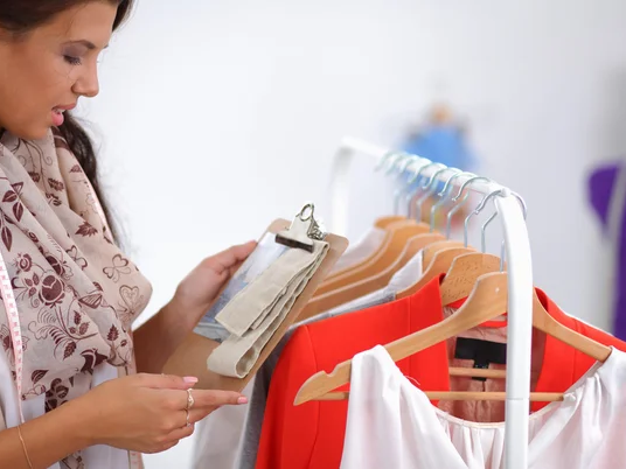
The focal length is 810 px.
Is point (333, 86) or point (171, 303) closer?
point (171, 303)

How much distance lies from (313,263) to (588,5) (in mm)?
2760

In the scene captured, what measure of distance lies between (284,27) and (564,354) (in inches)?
89.8

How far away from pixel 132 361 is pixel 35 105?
431 mm

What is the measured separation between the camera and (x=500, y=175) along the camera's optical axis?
344 centimetres

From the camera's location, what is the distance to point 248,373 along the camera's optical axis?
1.09 meters

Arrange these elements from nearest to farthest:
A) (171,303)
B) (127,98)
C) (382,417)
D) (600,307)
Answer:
(382,417) < (171,303) < (127,98) < (600,307)

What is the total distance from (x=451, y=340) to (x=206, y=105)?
81.5 inches

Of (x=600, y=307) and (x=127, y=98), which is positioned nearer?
(x=127, y=98)

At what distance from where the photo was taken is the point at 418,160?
132 centimetres

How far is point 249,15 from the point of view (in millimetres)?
3086

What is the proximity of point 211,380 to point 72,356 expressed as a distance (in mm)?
196

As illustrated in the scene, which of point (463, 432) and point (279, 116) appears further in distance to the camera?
point (279, 116)

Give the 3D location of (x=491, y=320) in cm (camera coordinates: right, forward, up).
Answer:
(24, 111, -12)

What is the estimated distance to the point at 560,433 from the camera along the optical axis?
1068 mm

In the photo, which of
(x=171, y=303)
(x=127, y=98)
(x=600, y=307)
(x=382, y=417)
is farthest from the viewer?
(x=600, y=307)

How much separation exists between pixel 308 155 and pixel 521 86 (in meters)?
0.96

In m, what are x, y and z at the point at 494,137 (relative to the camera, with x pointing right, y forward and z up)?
(0.76, 3.41, 0.41)

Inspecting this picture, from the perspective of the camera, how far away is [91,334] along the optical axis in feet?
3.71

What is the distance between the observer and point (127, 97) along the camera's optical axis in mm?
2944

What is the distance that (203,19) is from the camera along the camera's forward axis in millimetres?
3013

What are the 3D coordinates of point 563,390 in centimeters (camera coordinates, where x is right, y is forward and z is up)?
(34, 113, -21)

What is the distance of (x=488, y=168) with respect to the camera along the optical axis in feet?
11.2
